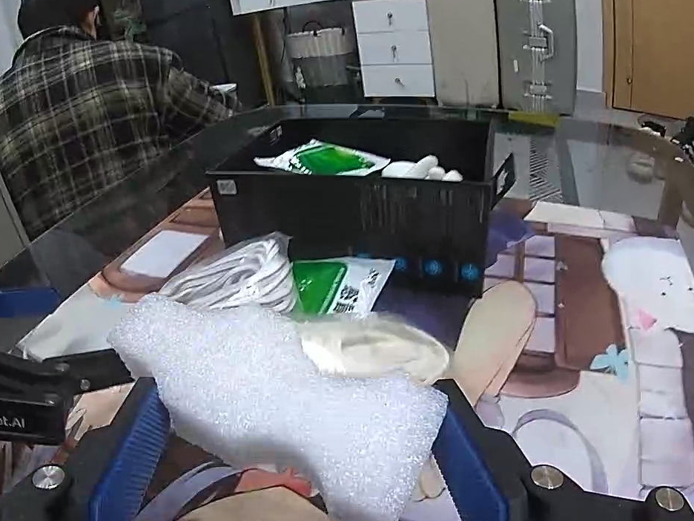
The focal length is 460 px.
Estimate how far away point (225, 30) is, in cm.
214.8
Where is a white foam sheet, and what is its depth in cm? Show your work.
Pixel: (239, 387)
Edge pixels: (234, 466), (299, 336)
Size in pixels = √((299 − 234)² + (466 − 336)²) = 145 px
Physical size ≈ 3.6 cm
Distance from the camera = focal length × physical size ÷ size in pixels = 460 × 3.6 ÷ 145 = 11.4 cm
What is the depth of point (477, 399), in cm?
20.0
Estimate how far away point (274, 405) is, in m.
0.102
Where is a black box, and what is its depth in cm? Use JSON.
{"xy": [433, 226], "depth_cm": 24.4}
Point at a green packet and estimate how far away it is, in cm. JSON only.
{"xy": [314, 156], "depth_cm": 32.3}
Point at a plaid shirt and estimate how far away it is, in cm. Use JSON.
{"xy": [79, 113], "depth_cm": 79.1}
